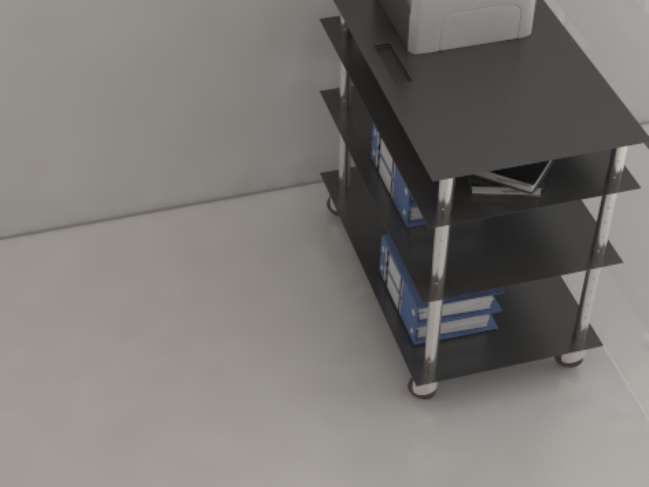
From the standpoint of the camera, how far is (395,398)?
3.49 meters

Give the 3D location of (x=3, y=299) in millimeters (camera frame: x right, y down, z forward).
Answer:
(-1002, 177, 3802)

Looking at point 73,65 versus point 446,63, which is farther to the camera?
point 73,65

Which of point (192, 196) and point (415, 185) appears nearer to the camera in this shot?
point (415, 185)

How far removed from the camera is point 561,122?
304cm

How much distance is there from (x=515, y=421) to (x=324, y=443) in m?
0.55

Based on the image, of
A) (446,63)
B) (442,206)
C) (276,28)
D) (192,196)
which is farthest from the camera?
(192,196)

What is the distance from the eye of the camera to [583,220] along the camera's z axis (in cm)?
338

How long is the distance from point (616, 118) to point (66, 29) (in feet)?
5.26

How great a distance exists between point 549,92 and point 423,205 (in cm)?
45

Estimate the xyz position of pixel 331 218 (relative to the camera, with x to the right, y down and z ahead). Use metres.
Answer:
(0.02, -0.08, 4.09)

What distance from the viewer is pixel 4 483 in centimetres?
327

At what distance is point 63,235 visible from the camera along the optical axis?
4.03m

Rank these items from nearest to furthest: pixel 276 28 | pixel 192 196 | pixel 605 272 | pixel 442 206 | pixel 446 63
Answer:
pixel 442 206, pixel 446 63, pixel 605 272, pixel 276 28, pixel 192 196

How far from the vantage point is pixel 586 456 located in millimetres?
3332

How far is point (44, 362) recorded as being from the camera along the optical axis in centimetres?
360

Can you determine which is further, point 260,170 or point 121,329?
point 260,170

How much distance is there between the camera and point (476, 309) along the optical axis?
3.44 m

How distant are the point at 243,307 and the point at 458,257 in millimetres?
809

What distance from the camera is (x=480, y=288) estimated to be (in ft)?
10.4

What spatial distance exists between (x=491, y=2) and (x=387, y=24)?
1.01ft

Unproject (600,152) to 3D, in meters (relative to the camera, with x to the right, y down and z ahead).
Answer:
(0.72, -0.23, 3.19)

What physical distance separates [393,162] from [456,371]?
61cm
